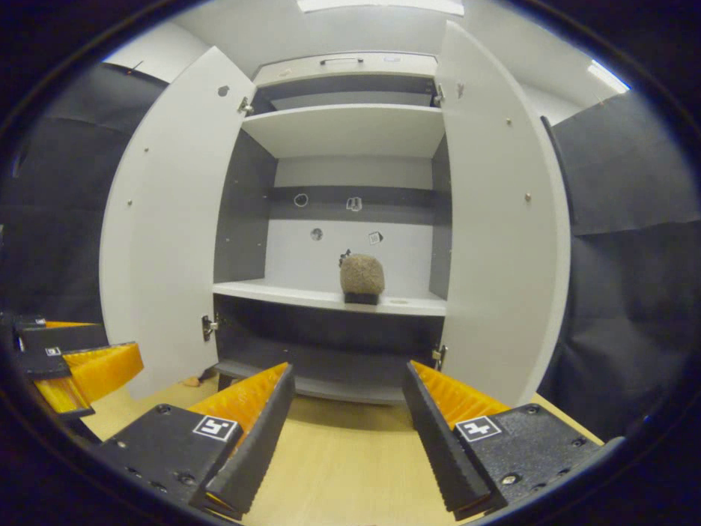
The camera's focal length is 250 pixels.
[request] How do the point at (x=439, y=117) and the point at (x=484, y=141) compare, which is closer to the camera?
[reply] the point at (x=484, y=141)
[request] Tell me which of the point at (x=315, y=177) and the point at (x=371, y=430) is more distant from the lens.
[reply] the point at (x=315, y=177)
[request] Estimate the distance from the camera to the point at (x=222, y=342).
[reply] 46.5 cm
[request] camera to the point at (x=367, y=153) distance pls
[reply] 65.2 cm
